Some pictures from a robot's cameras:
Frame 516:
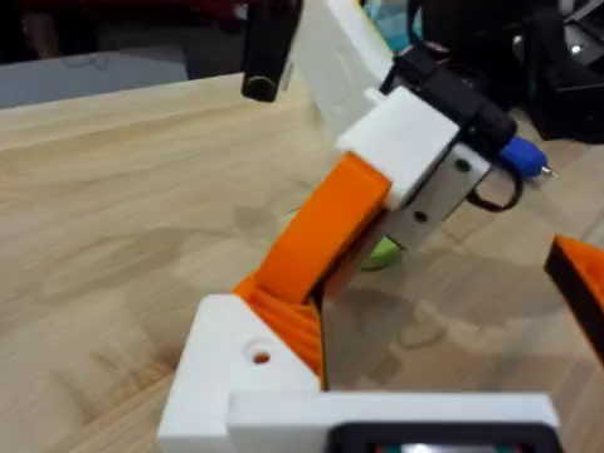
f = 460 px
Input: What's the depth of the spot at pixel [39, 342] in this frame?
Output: 31.4 centimetres.
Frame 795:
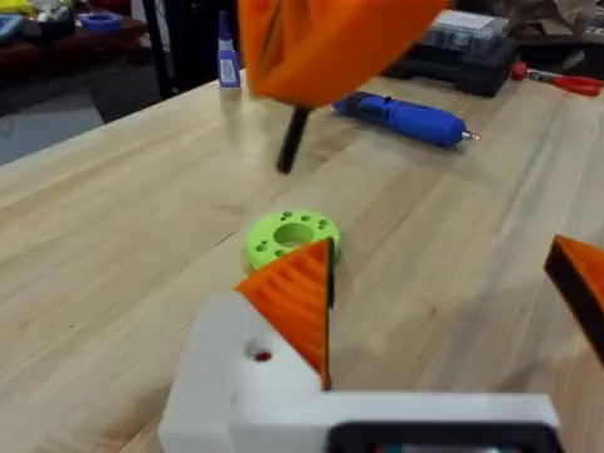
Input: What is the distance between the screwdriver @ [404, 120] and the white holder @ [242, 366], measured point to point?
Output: 54.2 centimetres.
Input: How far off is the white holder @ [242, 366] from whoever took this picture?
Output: 13.4 centimetres.
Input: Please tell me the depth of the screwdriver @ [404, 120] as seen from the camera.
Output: 61.8 centimetres.
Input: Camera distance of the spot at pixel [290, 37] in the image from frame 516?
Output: 29.4 centimetres.
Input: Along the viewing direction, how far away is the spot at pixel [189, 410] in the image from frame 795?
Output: 12.2 centimetres.
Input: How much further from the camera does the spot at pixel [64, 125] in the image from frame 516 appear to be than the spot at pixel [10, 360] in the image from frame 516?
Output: 23.2 centimetres.
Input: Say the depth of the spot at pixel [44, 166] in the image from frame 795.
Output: 57.8 centimetres.
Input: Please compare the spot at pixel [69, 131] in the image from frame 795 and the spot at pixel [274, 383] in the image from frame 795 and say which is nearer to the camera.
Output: The spot at pixel [274, 383] in the image from frame 795.
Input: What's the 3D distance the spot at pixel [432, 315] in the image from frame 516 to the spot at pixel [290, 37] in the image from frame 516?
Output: 24.5 centimetres.
